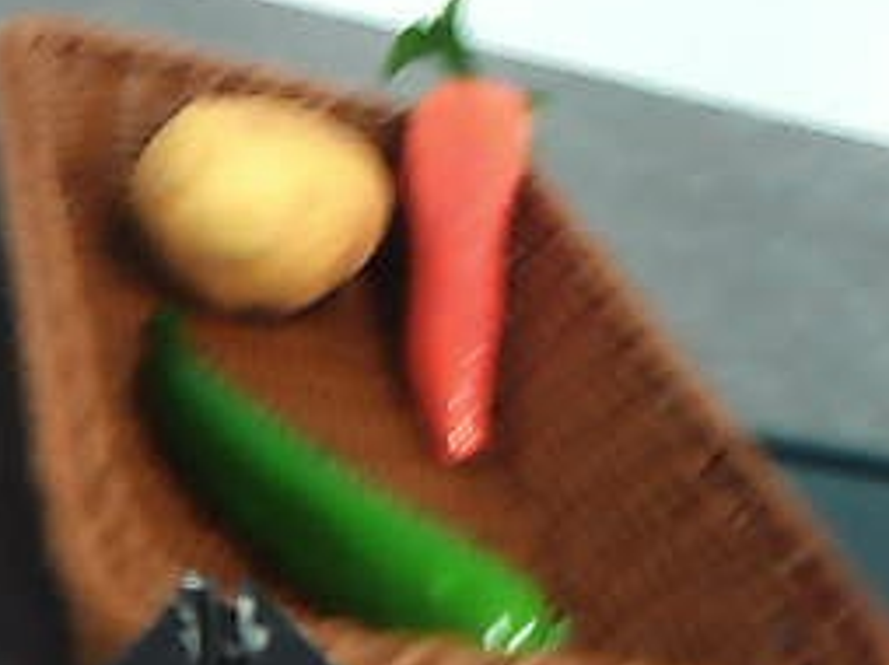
Input: Would the red-orange carrot have to shift left in the image to move horizontally toward the yellow-orange fruit at column 267, row 197?
Output: yes
Input: If this image were projected onto a thin translucent screen, which side of the yellow-orange fruit at column 267, row 197 would the red-orange carrot seem to be on, left or right, to someone standing behind the screen?
Output: left
Input: If you stood in front of the camera looking at it, would the brown wicker basket at column 722, row 589 be on your left?
Output: yes
